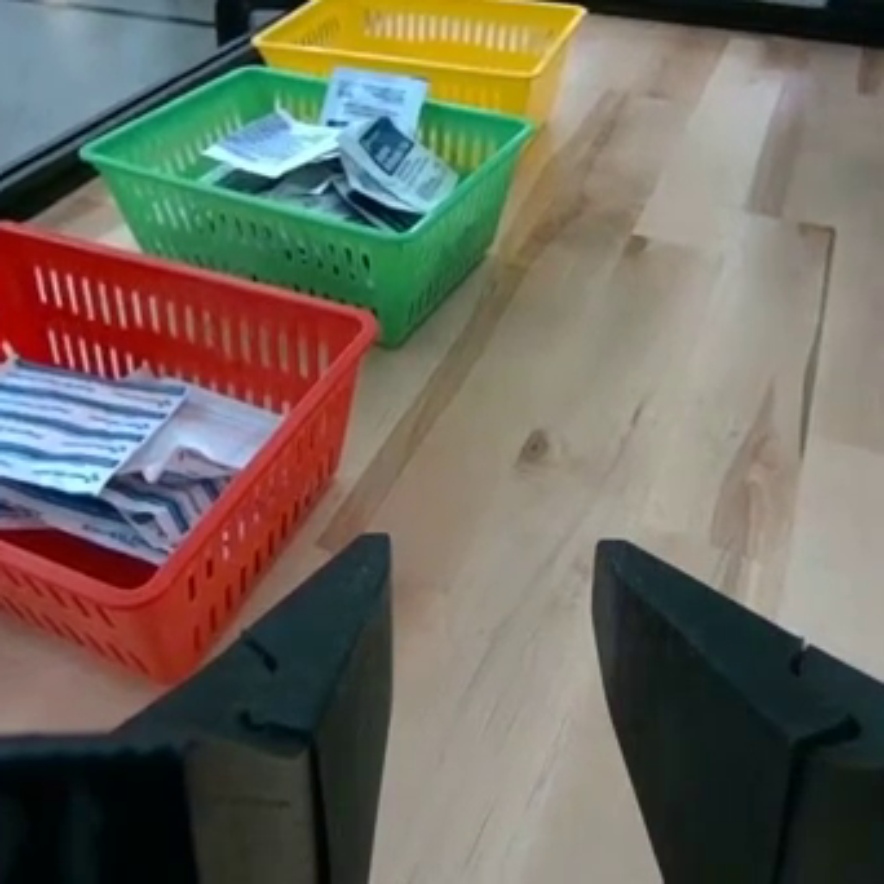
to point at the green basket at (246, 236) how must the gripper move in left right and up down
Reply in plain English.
Move 8.0 cm to the left and 1.4 cm up to align with the green basket at (246, 236).
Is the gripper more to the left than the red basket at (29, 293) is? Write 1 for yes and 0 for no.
0
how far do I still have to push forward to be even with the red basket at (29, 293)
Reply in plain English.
Approx. 19.4 cm.
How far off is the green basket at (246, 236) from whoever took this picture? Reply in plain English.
Roughly 32.5 cm from the viewpoint.
